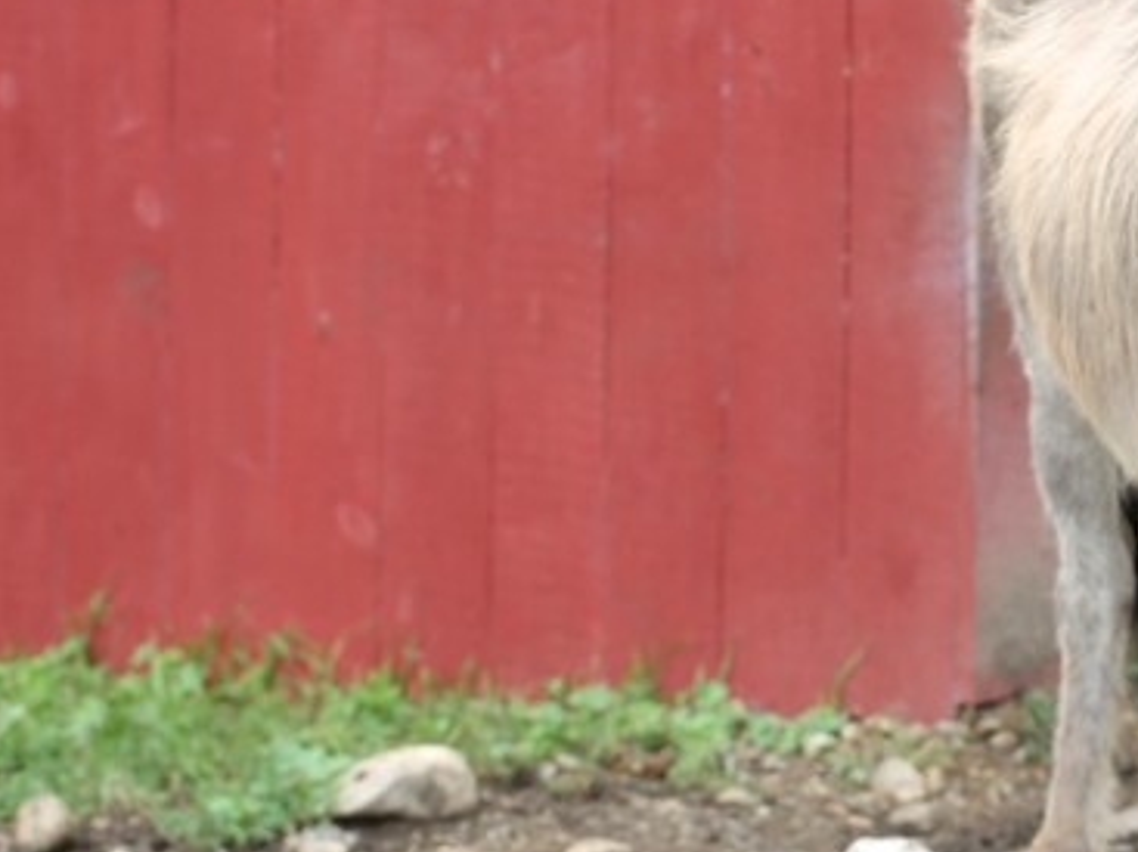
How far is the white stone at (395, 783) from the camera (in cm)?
1389.1
